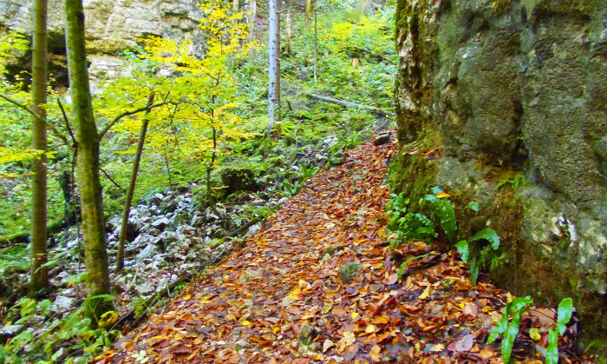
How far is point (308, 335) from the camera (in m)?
2.89
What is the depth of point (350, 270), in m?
3.63
